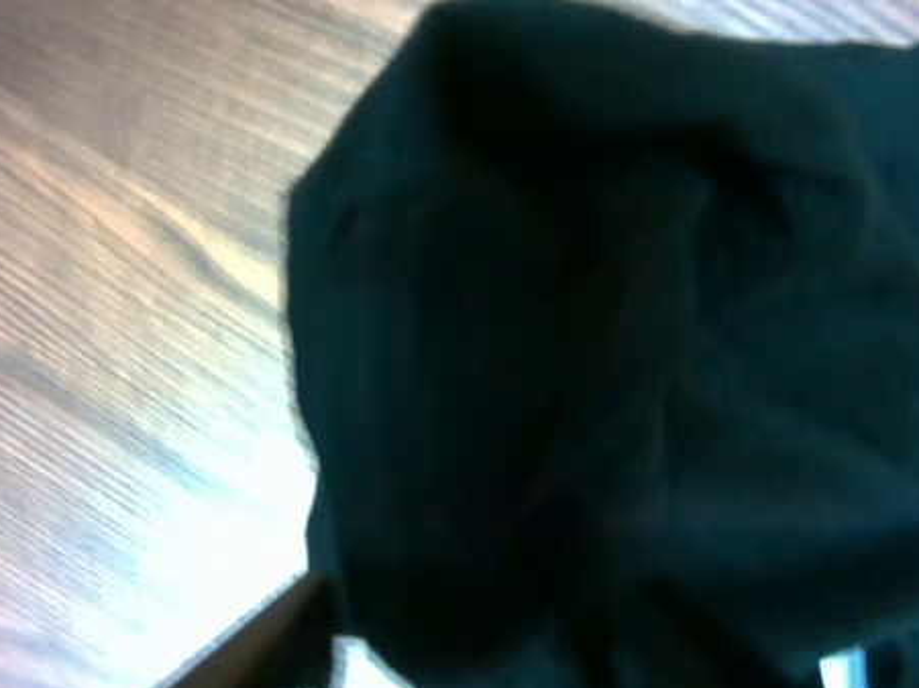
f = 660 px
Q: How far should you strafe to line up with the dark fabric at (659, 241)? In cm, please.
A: 4.9 cm to the right
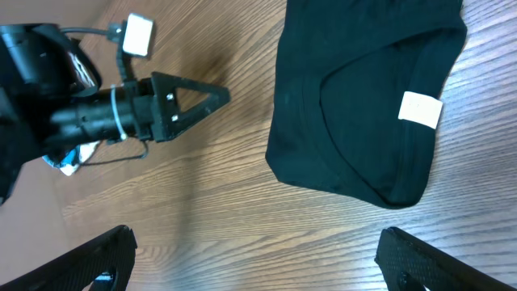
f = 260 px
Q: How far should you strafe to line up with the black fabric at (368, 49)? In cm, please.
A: 11.6 cm to the right
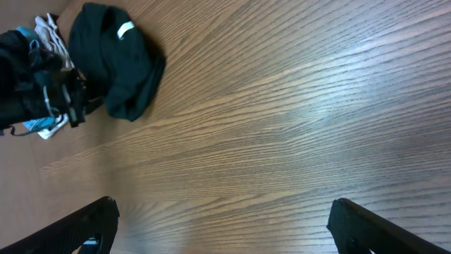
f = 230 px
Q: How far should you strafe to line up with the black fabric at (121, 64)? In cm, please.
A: 20.0 cm to the left
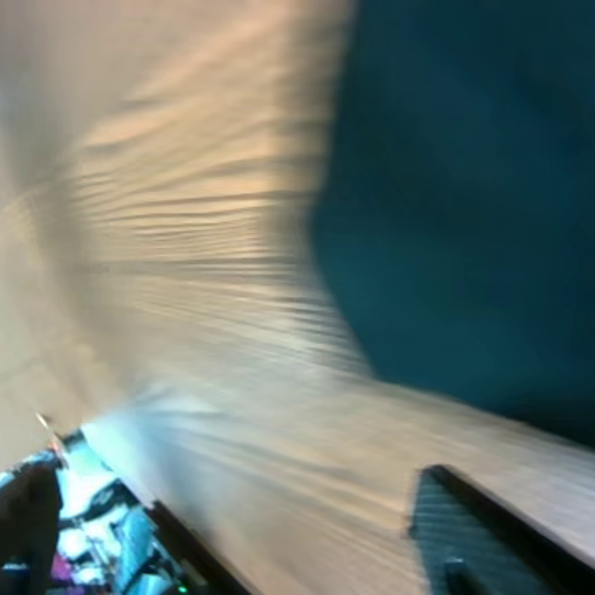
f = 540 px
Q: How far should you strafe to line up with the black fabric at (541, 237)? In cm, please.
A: 5.9 cm to the right
